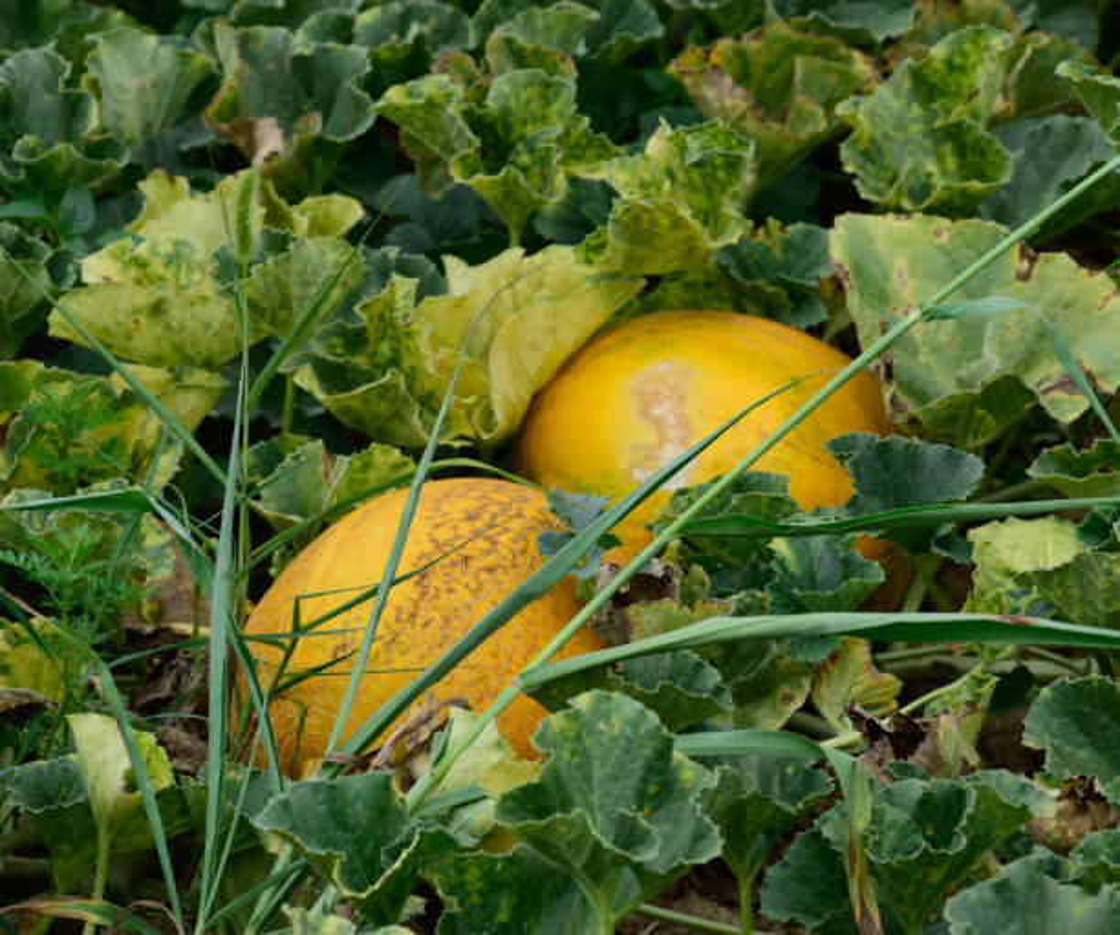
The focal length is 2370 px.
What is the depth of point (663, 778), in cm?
109.1
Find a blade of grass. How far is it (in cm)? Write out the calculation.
Location: (409, 518)
Endpoints: (324, 752), (537, 266)
Span in the image = √((537 − 324)² + (752 − 266)²) = 531 px
Actual span ≈ 27.2 cm
Distance from the camera = focal length × actual span ÷ span in the image = 2370 × 27.2 ÷ 531 = 121.4 cm
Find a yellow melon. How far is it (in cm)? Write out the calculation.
Location: (687, 403)
Endpoints: (522, 425), (881, 396)
Span in the image = √((881 − 522)² + (425 − 396)²) = 360 px
Actual span ≈ 23.5 cm
Distance from the camera = focal length × actual span ÷ span in the image = 2370 × 23.5 ÷ 360 = 154.7 cm
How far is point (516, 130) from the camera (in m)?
1.760
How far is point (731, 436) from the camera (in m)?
1.511
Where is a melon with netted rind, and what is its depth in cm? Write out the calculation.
Location: (418, 610)
Endpoints: (264, 683), (553, 526)
Span in the image = √((553 − 264)² + (683 − 526)²) = 329 px
Actual span ≈ 19.0 cm
Distance from the camera = focal length × actual span ÷ span in the image = 2370 × 19.0 ÷ 329 = 136.9 cm
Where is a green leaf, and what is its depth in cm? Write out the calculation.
Location: (432, 339)
Endpoints: (312, 394), (634, 280)
Span in the image = √((634 − 312)² + (394 − 280)²) = 342 px
Actual span ≈ 23.0 cm
Distance from the camera = focal length × actual span ÷ span in the image = 2370 × 23.0 ÷ 342 = 159.4 cm
